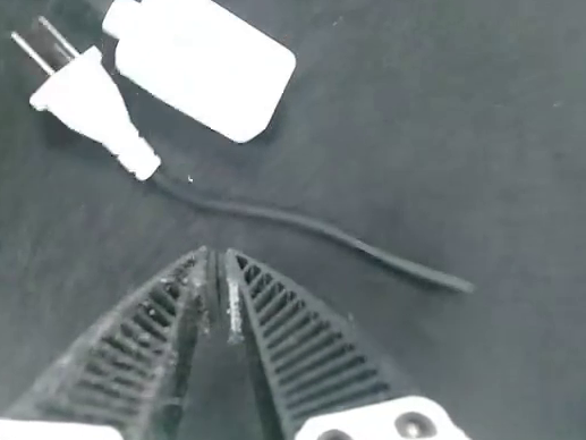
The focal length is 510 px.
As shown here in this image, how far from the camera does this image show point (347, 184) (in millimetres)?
185

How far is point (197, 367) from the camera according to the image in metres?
0.160

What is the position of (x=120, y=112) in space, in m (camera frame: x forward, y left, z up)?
(0.145, 0.050, 0.031)

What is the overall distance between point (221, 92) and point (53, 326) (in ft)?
0.270

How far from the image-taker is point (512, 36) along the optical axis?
0.220 meters

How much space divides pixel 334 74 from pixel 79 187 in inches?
3.81

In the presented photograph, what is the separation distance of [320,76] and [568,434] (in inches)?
6.91

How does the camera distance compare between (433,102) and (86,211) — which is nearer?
(86,211)

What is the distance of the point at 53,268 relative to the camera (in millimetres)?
144

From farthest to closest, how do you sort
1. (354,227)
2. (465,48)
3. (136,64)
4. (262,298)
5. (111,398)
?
(465,48), (354,227), (136,64), (262,298), (111,398)

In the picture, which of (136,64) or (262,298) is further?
(136,64)

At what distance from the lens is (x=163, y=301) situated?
10.7 centimetres

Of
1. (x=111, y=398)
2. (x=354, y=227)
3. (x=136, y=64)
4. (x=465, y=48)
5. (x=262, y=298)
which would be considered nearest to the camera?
(x=111, y=398)

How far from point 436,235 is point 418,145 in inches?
1.36

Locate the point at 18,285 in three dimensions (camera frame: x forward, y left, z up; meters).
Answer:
(0.140, 0.076, -0.018)

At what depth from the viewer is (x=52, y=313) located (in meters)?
0.144

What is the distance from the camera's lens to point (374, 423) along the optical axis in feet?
0.259

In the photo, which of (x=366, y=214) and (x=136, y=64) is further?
(x=366, y=214)

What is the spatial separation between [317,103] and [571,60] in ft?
0.421

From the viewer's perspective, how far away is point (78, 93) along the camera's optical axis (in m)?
0.139

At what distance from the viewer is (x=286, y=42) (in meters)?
0.178

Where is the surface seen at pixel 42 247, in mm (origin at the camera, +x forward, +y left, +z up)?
(143, 71, -8)

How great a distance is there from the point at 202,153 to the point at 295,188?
0.034m
